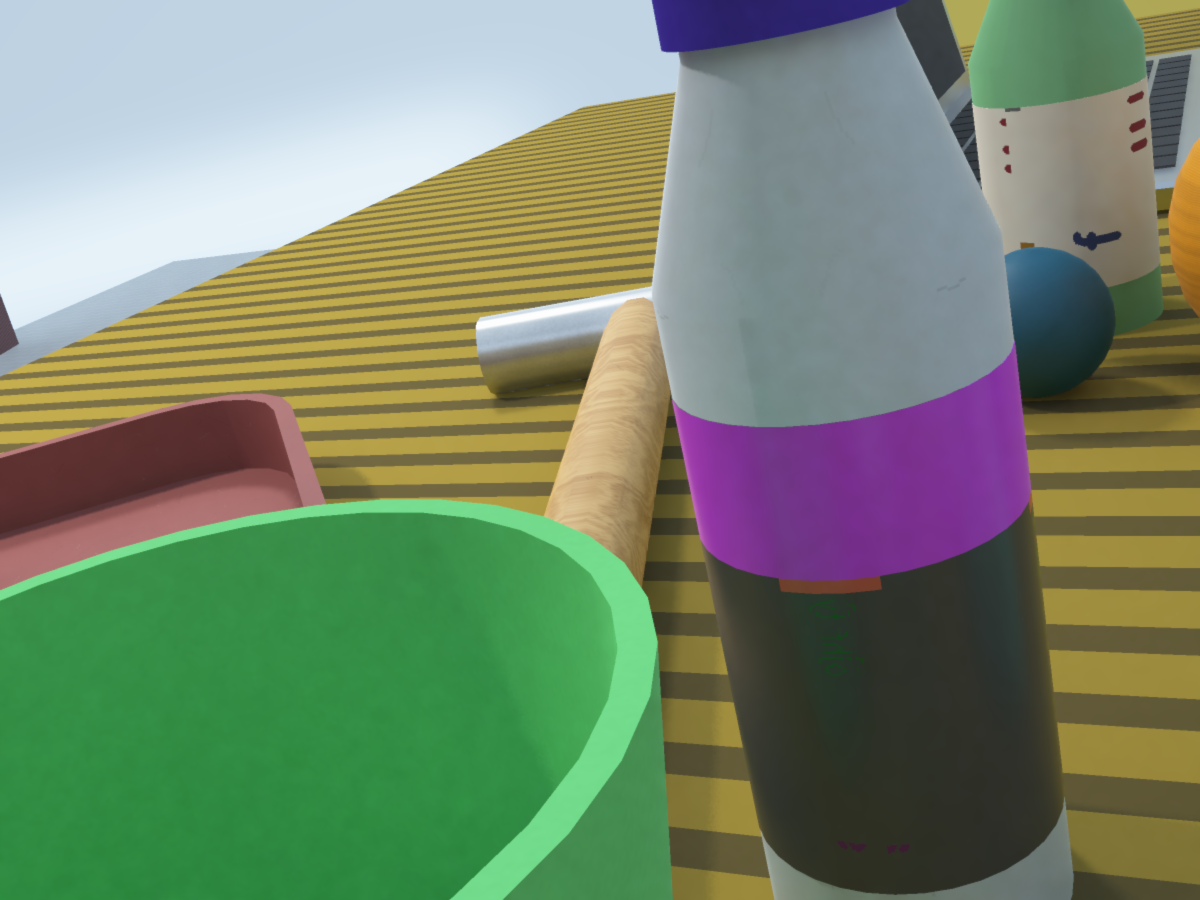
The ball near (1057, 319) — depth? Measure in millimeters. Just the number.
351
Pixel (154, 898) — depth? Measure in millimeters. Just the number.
148
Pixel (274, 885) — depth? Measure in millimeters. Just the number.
152
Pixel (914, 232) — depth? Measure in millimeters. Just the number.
156
